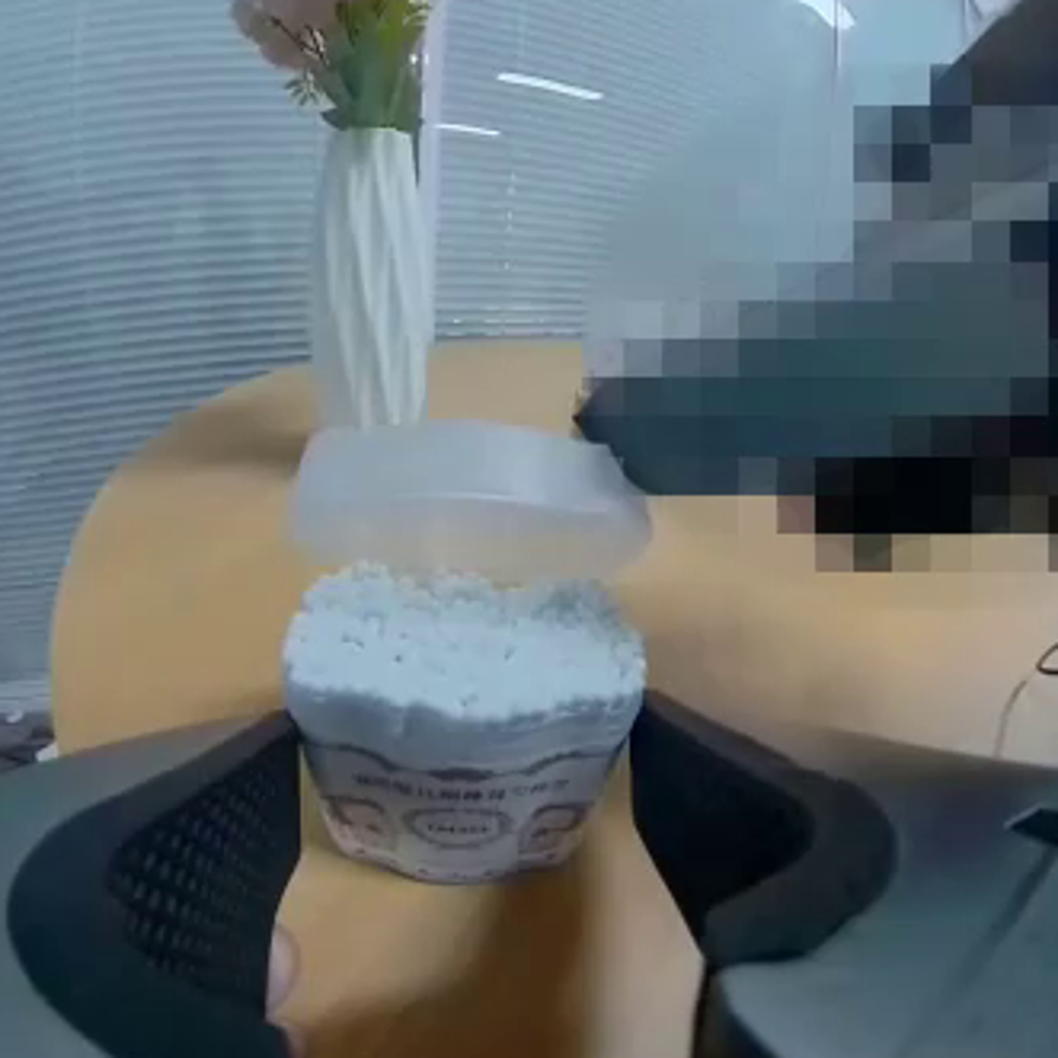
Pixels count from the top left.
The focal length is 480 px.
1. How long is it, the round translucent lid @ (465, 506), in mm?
approx. 70 millimeters
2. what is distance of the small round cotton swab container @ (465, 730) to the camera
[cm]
approx. 7.4 centimeters
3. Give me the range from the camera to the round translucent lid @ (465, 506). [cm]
approx. 8.3 centimeters
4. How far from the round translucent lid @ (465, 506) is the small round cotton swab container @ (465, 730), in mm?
approx. 38 millimeters
